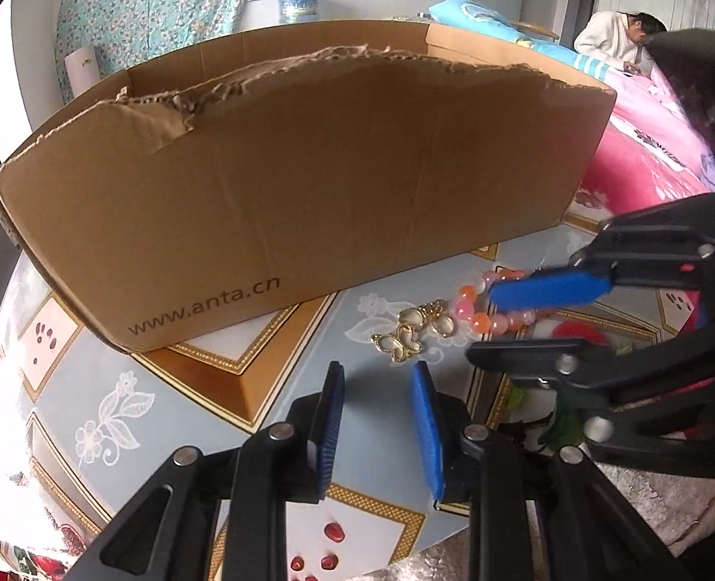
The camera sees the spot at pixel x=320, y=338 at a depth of 138 millimetres.
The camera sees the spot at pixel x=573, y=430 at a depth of 104 millimetres.
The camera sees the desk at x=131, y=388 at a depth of 116 millimetres.
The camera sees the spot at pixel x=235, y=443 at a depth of 107 millimetres.
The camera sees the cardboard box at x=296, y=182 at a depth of 100 millimetres.
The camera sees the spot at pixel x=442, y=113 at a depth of 96 millimetres.
